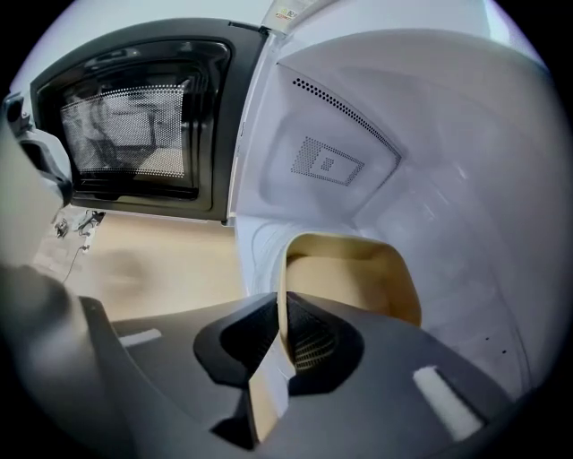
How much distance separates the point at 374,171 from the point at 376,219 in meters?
0.107

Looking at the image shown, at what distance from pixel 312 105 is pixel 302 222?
168 mm

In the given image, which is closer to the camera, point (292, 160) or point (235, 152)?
point (235, 152)

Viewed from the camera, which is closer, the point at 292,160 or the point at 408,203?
the point at 292,160

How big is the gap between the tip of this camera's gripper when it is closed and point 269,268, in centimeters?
4.8

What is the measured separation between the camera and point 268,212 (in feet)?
0.655

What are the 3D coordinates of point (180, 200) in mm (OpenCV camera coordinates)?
(-142, -34, 155)

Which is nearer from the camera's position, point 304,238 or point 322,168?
point 304,238

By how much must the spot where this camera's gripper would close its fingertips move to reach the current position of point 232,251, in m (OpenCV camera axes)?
(-0.074, -0.014, 0.090)

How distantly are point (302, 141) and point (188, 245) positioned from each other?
219 millimetres

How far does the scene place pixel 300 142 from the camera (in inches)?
6.15

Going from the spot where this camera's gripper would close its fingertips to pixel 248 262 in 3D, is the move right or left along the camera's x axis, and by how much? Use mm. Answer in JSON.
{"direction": "left", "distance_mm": 36}

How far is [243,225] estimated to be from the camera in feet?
0.597

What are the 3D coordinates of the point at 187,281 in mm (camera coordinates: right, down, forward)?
(-131, 76, 150)

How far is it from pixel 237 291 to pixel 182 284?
7.7 cm

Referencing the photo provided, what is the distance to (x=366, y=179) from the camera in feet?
0.754

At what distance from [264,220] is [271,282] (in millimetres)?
95

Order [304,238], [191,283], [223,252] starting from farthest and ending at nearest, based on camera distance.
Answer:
[223,252], [191,283], [304,238]

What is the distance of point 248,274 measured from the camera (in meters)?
0.143

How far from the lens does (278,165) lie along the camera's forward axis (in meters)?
0.175

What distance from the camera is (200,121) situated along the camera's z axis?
96 mm

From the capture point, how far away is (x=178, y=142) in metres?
0.113

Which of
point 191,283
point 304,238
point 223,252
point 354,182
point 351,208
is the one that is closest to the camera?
point 304,238

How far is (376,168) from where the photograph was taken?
20.9 centimetres

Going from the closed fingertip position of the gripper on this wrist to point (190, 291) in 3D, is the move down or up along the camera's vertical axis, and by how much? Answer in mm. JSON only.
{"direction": "down", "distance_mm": 34}

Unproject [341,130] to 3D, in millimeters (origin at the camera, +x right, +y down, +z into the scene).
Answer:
(70, -118, 139)

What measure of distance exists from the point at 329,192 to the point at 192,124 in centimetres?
22.8
